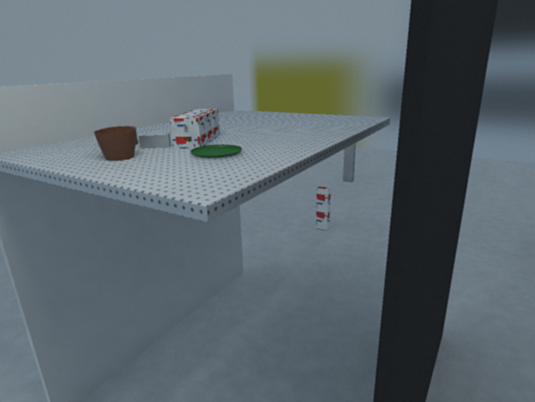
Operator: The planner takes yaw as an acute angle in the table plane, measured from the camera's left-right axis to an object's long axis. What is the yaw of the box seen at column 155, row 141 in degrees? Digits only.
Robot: 3
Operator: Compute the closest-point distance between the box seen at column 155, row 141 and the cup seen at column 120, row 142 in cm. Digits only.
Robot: 6.4
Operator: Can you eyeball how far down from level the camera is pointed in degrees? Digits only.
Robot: 20
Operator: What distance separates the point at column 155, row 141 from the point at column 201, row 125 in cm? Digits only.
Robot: 13.8
